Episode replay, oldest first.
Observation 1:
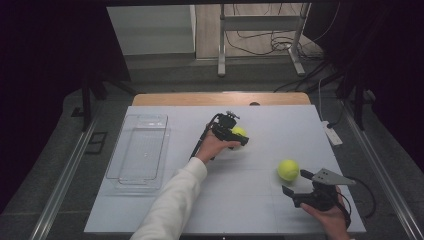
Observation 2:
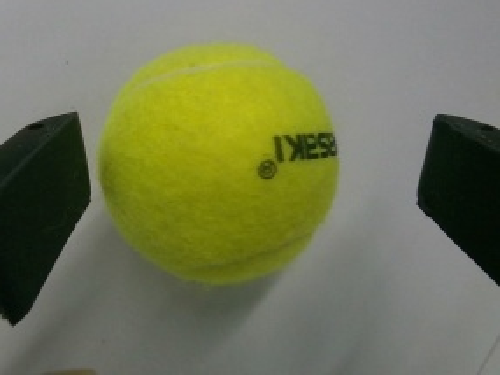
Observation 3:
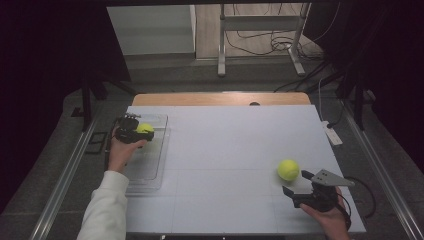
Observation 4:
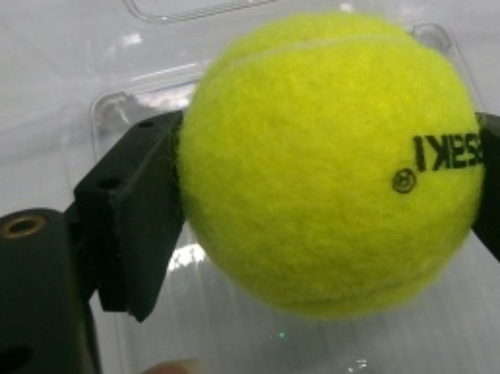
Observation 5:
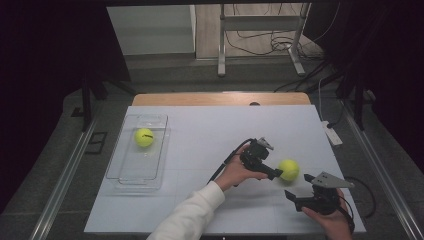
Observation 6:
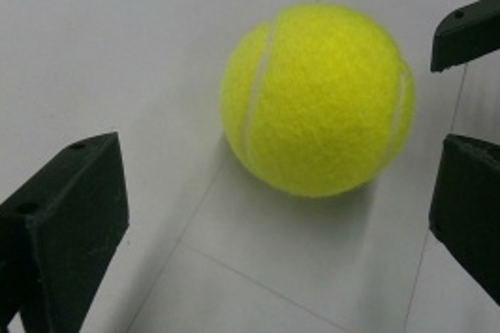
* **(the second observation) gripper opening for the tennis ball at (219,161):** 0.056 meters
